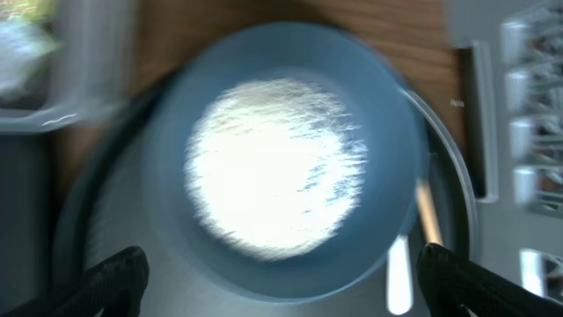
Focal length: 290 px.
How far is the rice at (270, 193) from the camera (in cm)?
24.6
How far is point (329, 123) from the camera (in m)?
0.252
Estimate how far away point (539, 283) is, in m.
0.236
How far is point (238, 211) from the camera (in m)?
0.238
